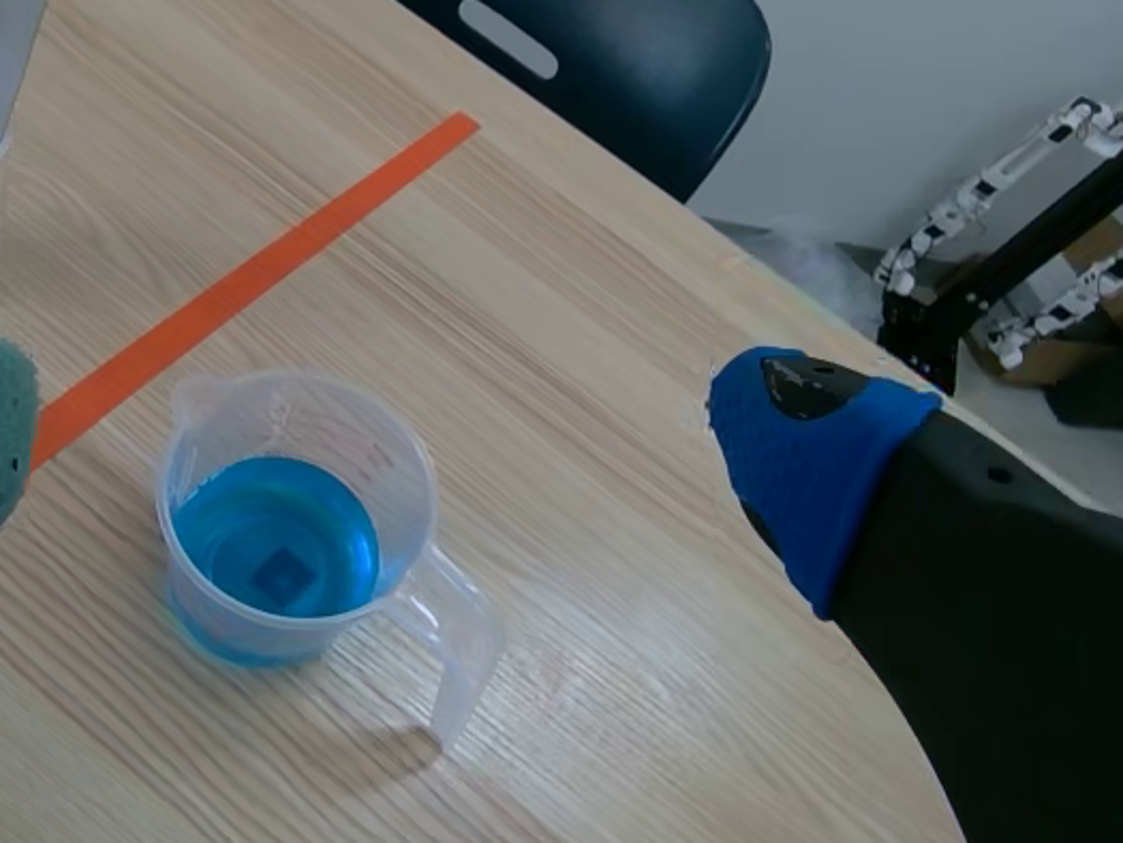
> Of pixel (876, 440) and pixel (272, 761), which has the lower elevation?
Pixel (272, 761)
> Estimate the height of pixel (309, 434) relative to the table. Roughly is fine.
5 centimeters
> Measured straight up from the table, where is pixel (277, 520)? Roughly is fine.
2 centimeters
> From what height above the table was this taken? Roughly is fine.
34 centimeters
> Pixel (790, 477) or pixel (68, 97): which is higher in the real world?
Pixel (790, 477)
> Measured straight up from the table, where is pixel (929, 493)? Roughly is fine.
28 centimeters
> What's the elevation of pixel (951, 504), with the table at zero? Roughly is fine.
29 centimeters
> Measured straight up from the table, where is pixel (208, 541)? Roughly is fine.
2 centimeters
